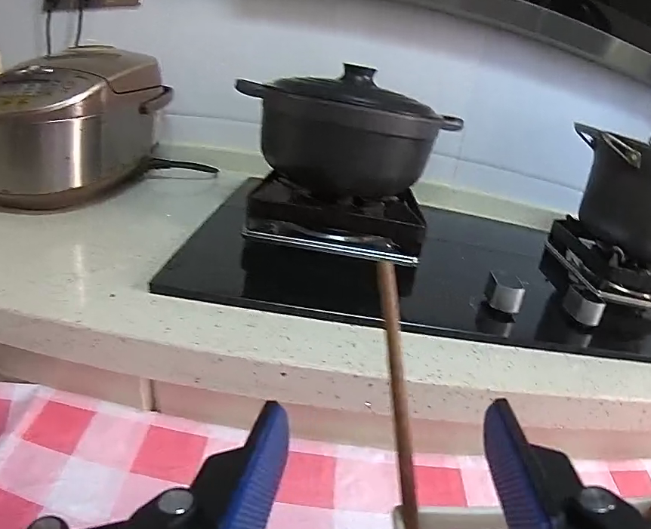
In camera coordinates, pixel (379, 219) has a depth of 547 millimeters.
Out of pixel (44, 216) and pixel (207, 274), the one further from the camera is pixel (44, 216).
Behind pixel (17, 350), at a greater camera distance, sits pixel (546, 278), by 209 millimeters.
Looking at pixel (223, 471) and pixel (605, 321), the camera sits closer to pixel (223, 471).
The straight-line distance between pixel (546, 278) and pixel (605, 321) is 112 millimeters.
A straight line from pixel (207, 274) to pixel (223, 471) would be 371 millimeters long.
